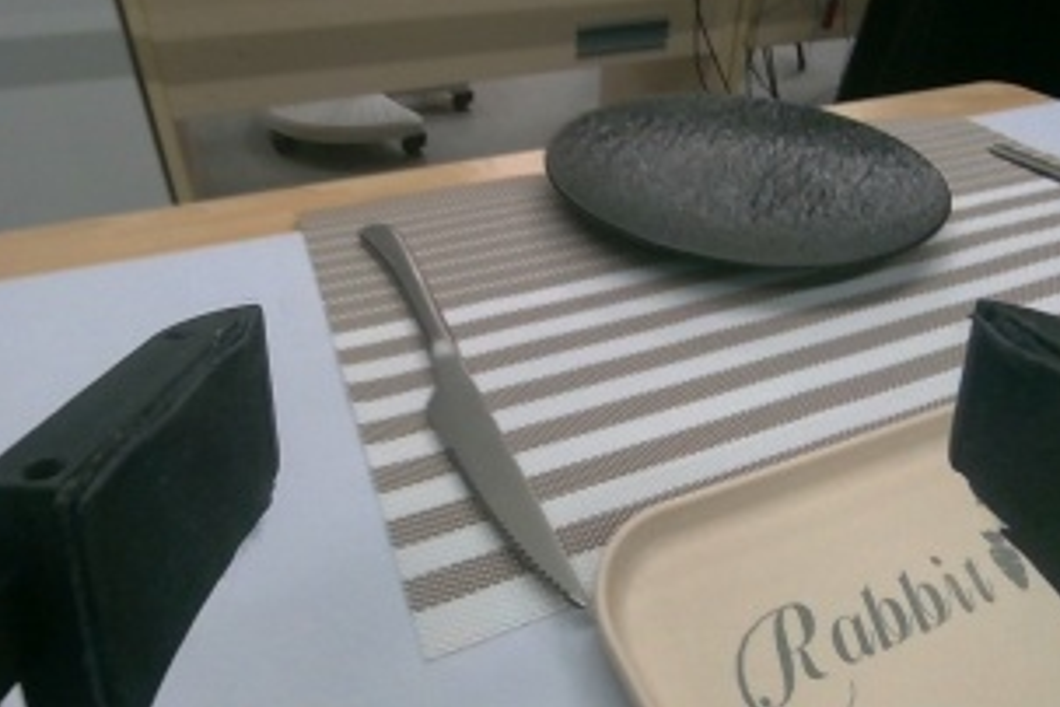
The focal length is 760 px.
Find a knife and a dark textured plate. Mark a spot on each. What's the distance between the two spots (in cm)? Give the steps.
Knife: at (463, 421), depth: about 26.5 cm
Dark textured plate: at (746, 180), depth: about 41.7 cm
Gap across the image: about 17.7 cm
Depth gap = 41.7 - 26.5 = 15.2 cm
Straight-line distance = sqrt(gap across the image^2 + depth gap^2) = sqrt(17.7^2 + 15.2^2) = 23.3 cm
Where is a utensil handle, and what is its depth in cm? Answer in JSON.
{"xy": [379, 236], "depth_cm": 37.1}
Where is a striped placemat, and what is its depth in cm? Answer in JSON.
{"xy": [669, 369], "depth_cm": 29.5}
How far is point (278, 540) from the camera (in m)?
0.227
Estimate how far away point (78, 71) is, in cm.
116.5
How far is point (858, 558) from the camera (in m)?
0.221
